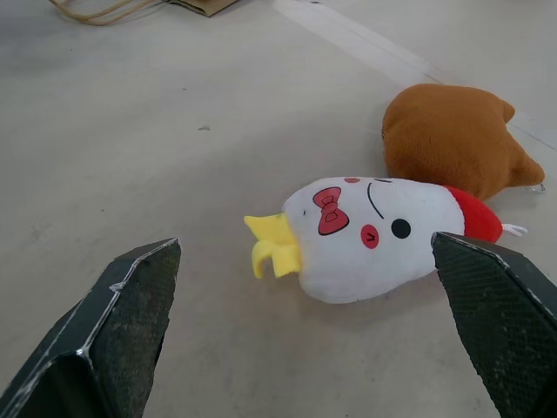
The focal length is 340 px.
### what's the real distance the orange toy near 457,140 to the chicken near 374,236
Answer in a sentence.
Between the orange toy near 457,140 and the chicken near 374,236, the distance is 0.084 meters.

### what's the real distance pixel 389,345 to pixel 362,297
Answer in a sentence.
Between pixel 389,345 and pixel 362,297, the distance is 0.026 meters.

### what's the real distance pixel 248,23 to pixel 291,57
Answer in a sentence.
Between pixel 248,23 and pixel 291,57, the distance is 0.071 meters.

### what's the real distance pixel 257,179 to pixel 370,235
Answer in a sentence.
Between pixel 257,179 and pixel 370,235, the distance is 0.089 meters.

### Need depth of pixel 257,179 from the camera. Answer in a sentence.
The z-distance from the camera to pixel 257,179 is 0.212 meters.

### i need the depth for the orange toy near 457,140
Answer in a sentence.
Relative to the camera, the orange toy near 457,140 sits at a depth of 0.184 meters.

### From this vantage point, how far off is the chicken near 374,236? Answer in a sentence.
The camera is separated from the chicken near 374,236 by 0.145 meters.

